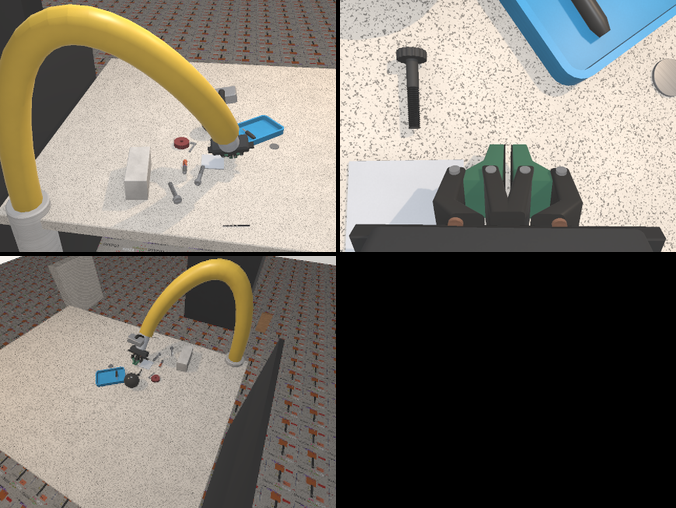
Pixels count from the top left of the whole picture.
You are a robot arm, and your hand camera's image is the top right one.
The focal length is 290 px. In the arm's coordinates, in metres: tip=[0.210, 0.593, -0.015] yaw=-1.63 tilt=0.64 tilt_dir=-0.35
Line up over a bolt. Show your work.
Bolt: pixel (412, 80)
Going straight down, the gripper lands at: (504, 161)
Offset right in the picture ≈ -0.047 m
Offset up in the picture ≈ 0.039 m
Picture right, in the arm's axes = (cos(yaw), sin(yaw)) = (cos(-1.63), sin(-1.63)) = (-0.059, -0.998)
Picture up, in the arm's axes = (-sin(yaw), cos(yaw)) = (0.998, -0.059)
Move = offset right × picture right + offset up × picture up = -0.047 × (-0.059, -0.998) + 0.039 × (0.998, -0.059) = (0.042, 0.045) m
Goal = tip + move = (0.210, 0.593) + (0.042, 0.045) = (0.252, 0.638) m
Distance to move = √(0.042² + 0.045²) = 0.062 m
Lined up to begin with (within 0.02 m)? 0.062 ≥ 0.02, so no
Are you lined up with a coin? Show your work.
Coin: pixel (665, 77)
Going straight down, the gripper lands at: (504, 161)
Offset right in the picture ≈ 0.100 m
Offset up in the picture ≈ 0.052 m
Picture right, in the arm's axes = (cos(yaw), sin(yaw)) = (cos(-1.63), sin(-1.63)) = (-0.059, -0.998)
Picture up, in the arm's axes = (-sin(yaw), cos(yaw)) = (0.998, -0.059)
Move = offset right × picture right + offset up × picture up = 0.100 × (-0.059, -0.998) + 0.052 × (0.998, -0.059) = (0.046, -0.103) m
Goal = tip + move = (0.210, 0.593) + (0.046, -0.103) = (0.256, 0.490) m
Distance to move = √(0.046² + (-0.103)²) = 0.113 m
Lined up (within 0.02 m)? 0.113 ≥ 0.02, so no
